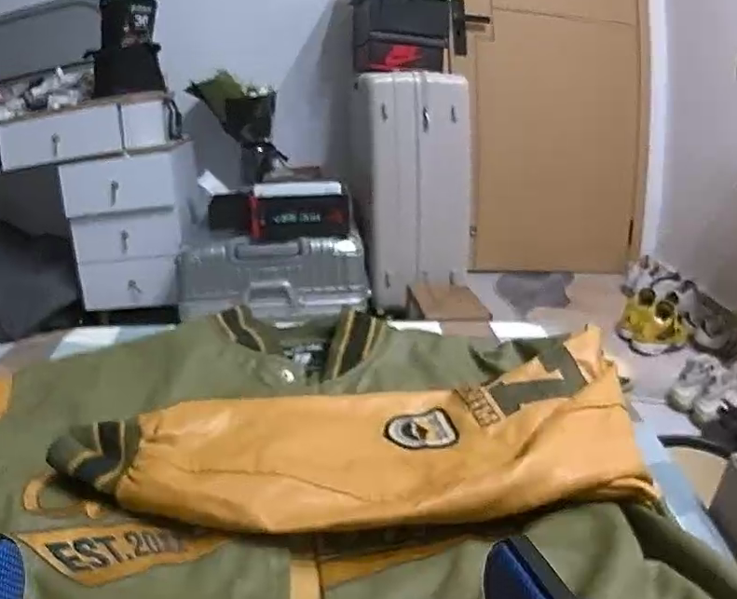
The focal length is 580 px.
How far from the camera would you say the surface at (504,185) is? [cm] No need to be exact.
Approximately 217cm

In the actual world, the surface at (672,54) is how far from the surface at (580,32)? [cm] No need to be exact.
Approximately 40cm

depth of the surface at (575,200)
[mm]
Approximately 2209mm

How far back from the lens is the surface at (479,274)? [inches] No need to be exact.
Approximately 88in

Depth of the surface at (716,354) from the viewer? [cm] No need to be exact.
Approximately 154cm

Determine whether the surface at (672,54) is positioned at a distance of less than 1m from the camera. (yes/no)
No

